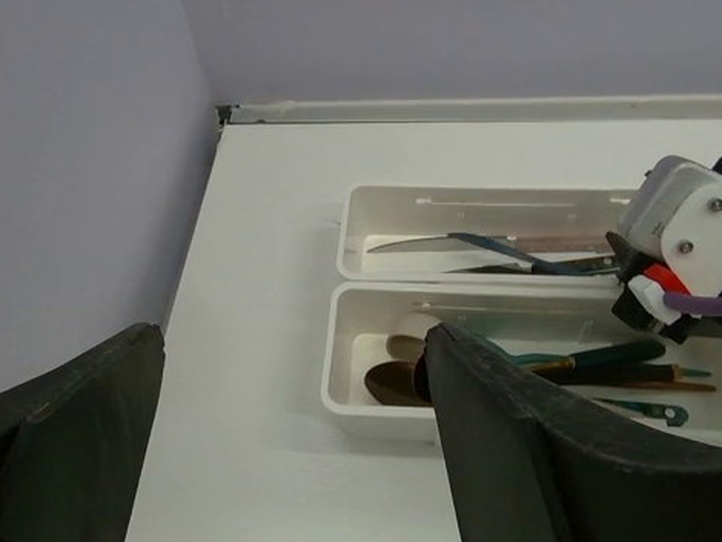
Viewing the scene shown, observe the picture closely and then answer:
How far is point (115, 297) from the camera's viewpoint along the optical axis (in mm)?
460

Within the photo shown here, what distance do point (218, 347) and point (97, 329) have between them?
92mm

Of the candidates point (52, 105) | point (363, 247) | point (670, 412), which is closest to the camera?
point (52, 105)

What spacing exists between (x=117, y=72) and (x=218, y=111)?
0.222 meters

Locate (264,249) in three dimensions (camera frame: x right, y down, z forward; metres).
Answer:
(-0.084, -0.019, 0.522)

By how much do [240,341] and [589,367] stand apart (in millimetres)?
252

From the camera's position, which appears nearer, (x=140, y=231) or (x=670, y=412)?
(x=670, y=412)

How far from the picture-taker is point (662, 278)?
26.9cm

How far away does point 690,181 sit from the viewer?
250 millimetres

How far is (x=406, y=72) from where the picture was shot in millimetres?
626

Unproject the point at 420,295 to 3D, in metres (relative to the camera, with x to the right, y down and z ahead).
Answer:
(0.040, 0.017, 0.417)

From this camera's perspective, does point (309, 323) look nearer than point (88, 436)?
No

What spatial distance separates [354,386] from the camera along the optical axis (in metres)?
0.435

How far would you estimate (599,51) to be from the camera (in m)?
0.599

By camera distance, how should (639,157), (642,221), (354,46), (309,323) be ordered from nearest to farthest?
(642,221) → (309,323) → (639,157) → (354,46)

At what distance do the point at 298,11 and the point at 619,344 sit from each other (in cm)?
41.1

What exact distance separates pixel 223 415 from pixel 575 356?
247 mm

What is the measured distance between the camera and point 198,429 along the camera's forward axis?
1.399 ft

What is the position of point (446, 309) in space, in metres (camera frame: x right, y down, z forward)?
(0.059, 0.027, 0.427)

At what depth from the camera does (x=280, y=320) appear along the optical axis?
47.8cm

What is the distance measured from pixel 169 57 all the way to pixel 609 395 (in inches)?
18.25

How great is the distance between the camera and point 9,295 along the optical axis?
0.335 meters

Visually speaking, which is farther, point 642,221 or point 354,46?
point 354,46
